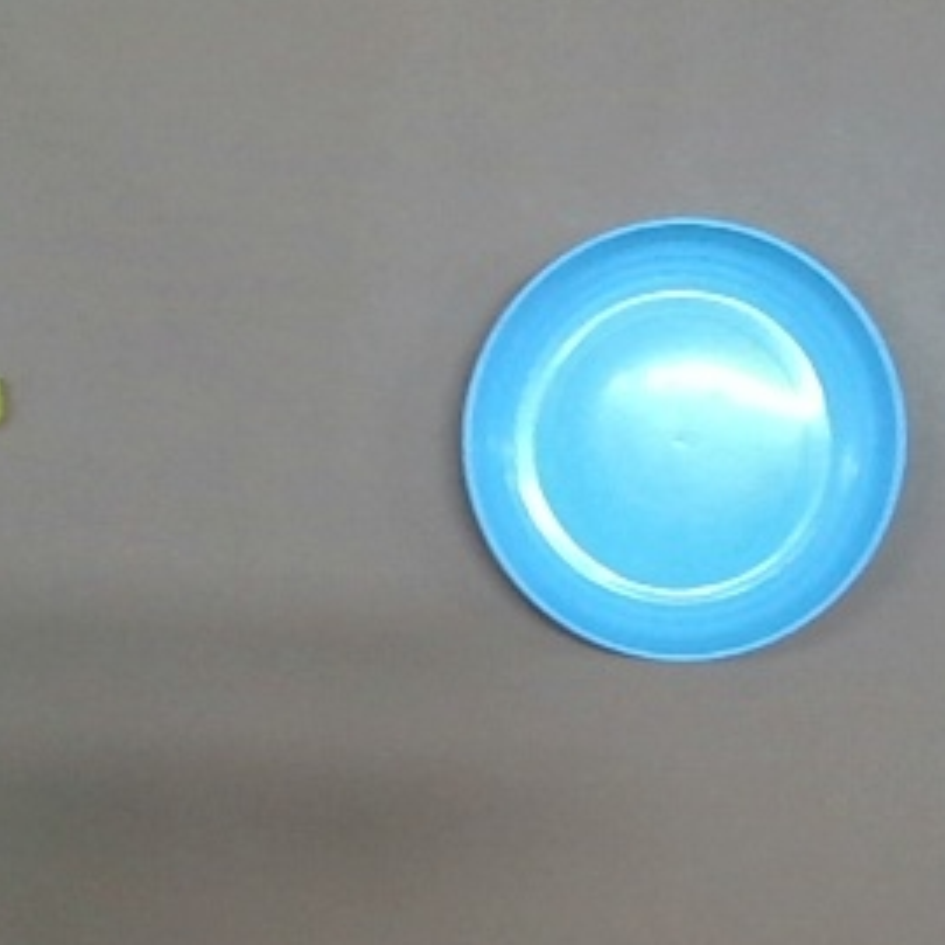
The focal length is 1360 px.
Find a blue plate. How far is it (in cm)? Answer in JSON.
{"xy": [684, 421], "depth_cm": 62.5}
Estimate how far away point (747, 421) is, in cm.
62.5
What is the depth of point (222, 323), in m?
0.625
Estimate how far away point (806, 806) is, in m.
0.641
